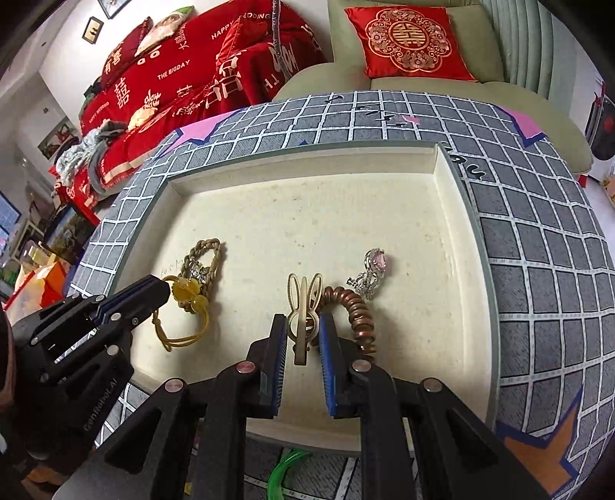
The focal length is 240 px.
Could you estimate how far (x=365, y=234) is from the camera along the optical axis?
0.165 metres

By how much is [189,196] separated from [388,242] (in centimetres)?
22.3

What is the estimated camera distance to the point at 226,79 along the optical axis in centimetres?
58.5

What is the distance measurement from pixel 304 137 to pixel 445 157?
0.165 meters

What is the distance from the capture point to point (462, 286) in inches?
4.93

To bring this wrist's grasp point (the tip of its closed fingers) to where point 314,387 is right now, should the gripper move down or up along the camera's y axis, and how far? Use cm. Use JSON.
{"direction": "down", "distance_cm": 3.5}

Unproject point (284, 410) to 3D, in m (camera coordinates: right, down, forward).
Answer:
(-0.010, 0.087, 0.120)

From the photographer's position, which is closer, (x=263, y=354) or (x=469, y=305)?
(x=263, y=354)

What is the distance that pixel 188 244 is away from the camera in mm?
208

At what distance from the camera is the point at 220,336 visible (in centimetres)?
15.3

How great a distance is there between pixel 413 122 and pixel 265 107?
0.821 ft

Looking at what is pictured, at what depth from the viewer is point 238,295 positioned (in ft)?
0.545

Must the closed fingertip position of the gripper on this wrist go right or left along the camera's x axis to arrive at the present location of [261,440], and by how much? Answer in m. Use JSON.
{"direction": "left", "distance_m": 0.020}

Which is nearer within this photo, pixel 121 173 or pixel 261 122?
pixel 261 122

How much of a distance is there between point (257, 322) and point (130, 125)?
6.023 feet

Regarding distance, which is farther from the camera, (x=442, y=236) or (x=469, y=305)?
(x=442, y=236)

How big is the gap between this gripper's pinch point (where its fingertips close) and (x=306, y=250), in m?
0.061

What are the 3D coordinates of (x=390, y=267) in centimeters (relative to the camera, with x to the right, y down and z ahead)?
(5.9, 0.3, 14.8)

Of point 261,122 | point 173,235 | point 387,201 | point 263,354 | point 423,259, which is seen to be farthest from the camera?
point 261,122

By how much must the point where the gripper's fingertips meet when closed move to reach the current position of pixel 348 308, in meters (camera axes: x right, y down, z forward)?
(0.026, -0.011, 0.002)

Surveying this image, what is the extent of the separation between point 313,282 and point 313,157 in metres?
0.113

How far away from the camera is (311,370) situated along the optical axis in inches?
5.05

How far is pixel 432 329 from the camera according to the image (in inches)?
4.81

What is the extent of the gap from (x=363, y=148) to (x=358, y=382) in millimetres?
172

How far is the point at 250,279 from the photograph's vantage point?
0.558ft

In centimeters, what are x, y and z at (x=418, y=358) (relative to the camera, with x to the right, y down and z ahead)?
(6.7, 5.5, 11.6)

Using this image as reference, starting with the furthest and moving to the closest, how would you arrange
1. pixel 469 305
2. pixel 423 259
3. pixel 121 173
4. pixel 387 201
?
pixel 121 173 > pixel 387 201 > pixel 423 259 > pixel 469 305
